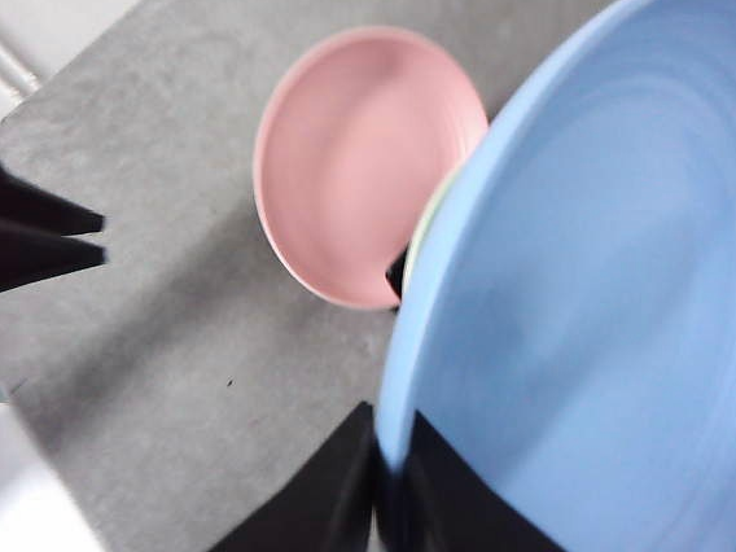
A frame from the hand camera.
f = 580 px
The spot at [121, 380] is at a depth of 52.7 centimetres.
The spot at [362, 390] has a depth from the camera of 46.8 centimetres.
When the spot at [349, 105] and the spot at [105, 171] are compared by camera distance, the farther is the spot at [105, 171].
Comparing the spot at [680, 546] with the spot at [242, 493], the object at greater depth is the spot at [242, 493].
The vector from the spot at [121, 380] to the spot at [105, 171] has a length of 24.7 centimetres.
